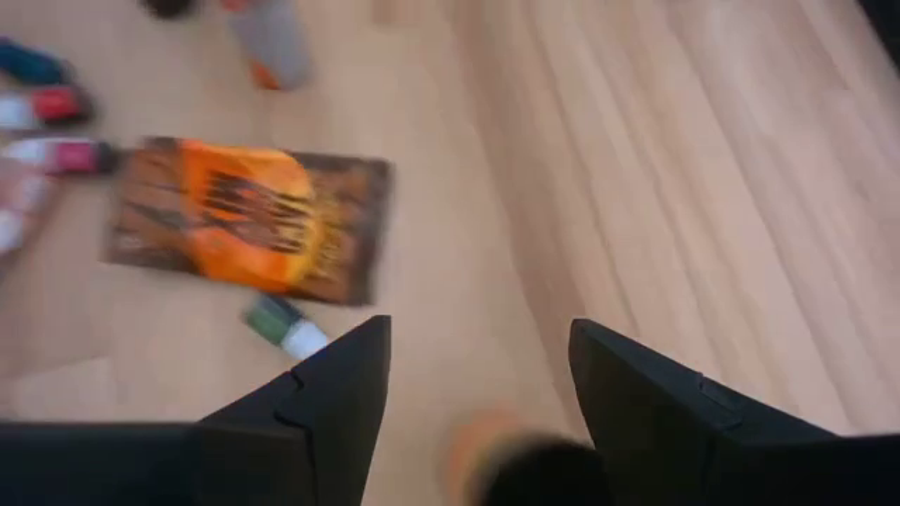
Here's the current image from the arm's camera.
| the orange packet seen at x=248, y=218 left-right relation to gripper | Left |
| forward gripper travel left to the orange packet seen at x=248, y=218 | 0.120 metres |
